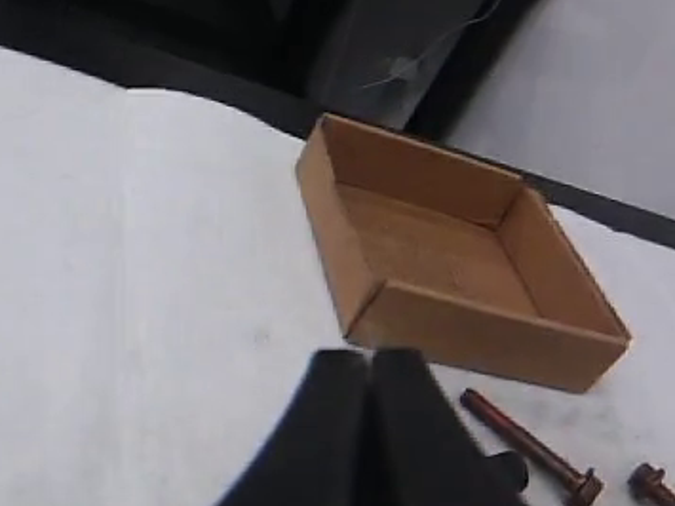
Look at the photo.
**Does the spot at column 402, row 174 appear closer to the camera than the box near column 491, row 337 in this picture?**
no

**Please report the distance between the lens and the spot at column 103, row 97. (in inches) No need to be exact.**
Looks like 19 inches.

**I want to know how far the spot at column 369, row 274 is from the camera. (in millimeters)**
That's 406 millimeters.

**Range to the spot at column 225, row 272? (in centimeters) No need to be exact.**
I'd say 41 centimeters.

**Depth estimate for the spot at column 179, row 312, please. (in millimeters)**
Around 378 millimeters.

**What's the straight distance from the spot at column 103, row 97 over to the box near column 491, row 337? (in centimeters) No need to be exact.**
Straight line: 23 centimeters.

